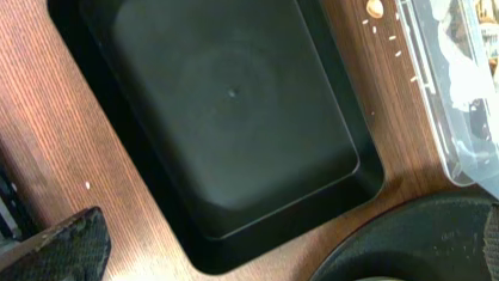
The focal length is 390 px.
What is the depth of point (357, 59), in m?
0.368
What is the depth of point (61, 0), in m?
0.293
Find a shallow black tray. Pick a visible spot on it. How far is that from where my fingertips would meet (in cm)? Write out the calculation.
Where the fingertips would meet: pixel (295, 227), depth ≈ 9.5 cm
Shallow black tray: pixel (188, 17), depth ≈ 32.8 cm
Ahead = object depth - fingertip depth = 32.8 - 9.5 = 23.3 cm
Right of the fingertips ≈ -9.4 cm
Down from the fingertips ≈ -9.5 cm
Total distance = √(ahead² + right² + down²) = √(23.3² + (-9.4)² + (-9.5)²) = 26.9 cm
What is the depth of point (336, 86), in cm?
36.3
